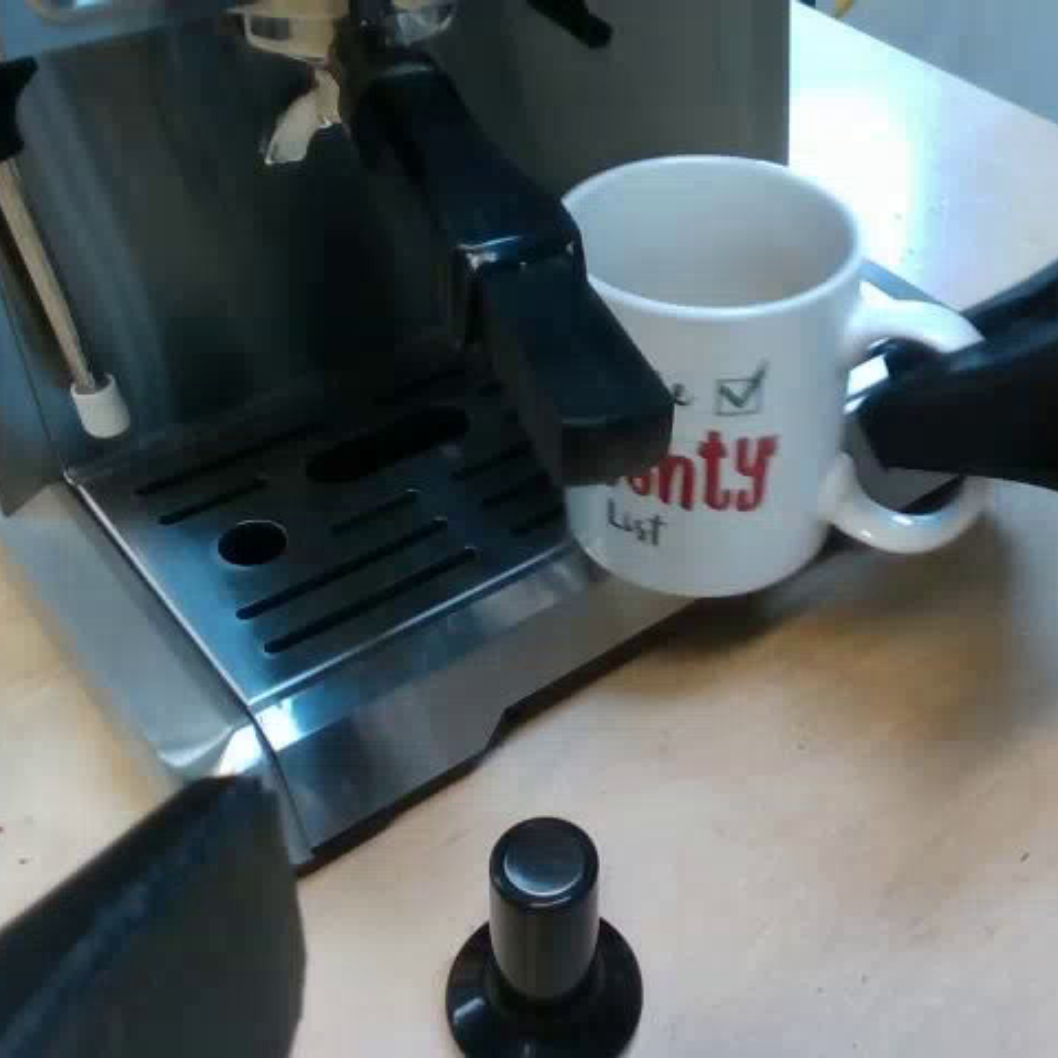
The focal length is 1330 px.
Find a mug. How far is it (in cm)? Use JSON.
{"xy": [708, 331], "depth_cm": 30.9}
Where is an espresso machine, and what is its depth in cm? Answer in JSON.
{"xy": [179, 221], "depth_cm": 37.0}
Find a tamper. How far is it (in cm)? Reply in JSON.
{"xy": [543, 915], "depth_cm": 29.0}
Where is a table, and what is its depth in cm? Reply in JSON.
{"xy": [884, 750], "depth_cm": 41.1}
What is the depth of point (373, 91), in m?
0.279
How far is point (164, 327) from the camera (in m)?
0.385
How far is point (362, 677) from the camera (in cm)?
34.9
